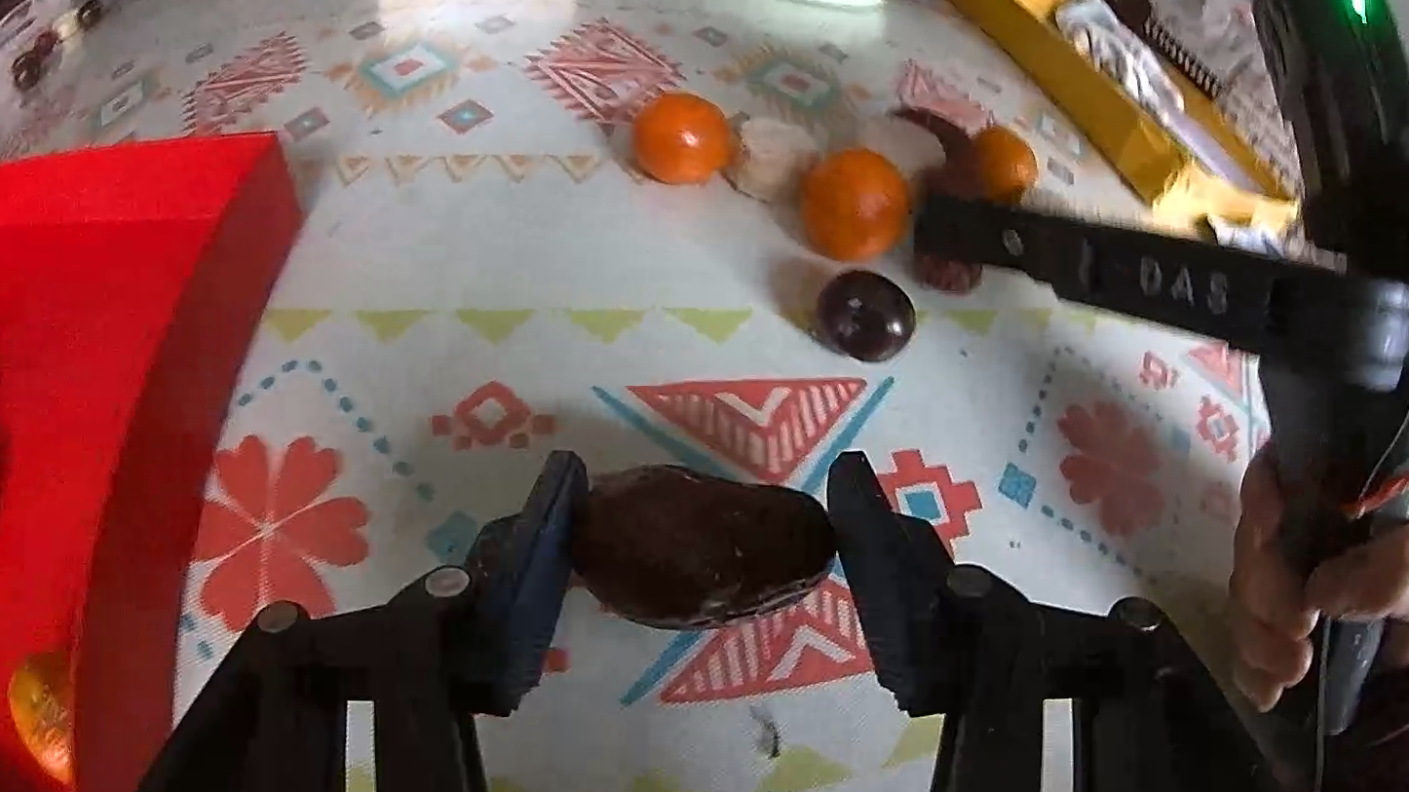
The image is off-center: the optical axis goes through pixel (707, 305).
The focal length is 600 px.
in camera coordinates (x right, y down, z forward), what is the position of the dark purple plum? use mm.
(41, 2, 154)
